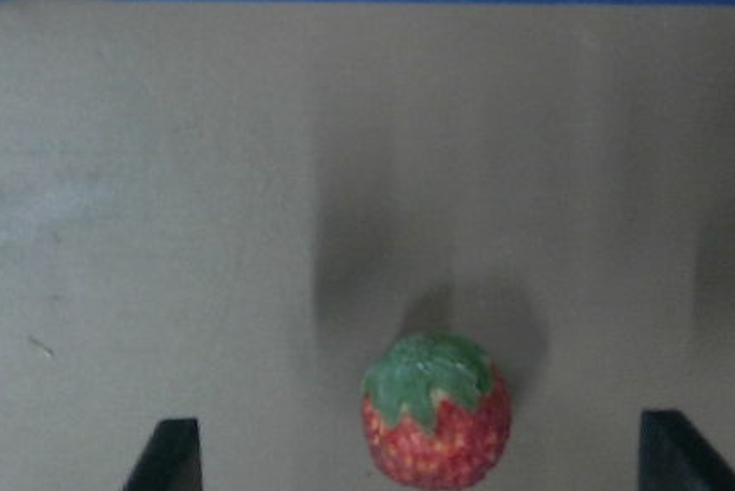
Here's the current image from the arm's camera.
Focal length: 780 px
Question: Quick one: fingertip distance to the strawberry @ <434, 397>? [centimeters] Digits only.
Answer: 1.2

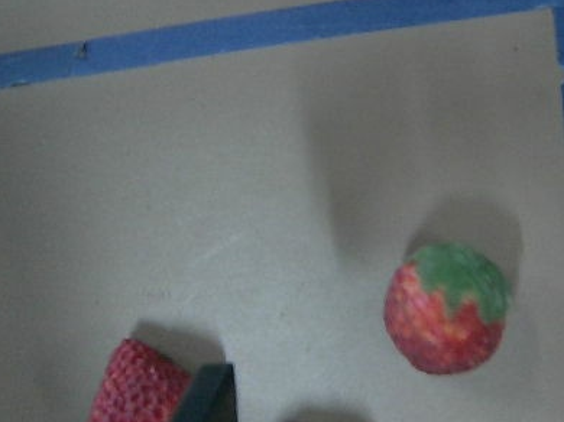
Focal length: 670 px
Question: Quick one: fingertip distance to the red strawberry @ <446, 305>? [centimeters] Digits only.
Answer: 2.0

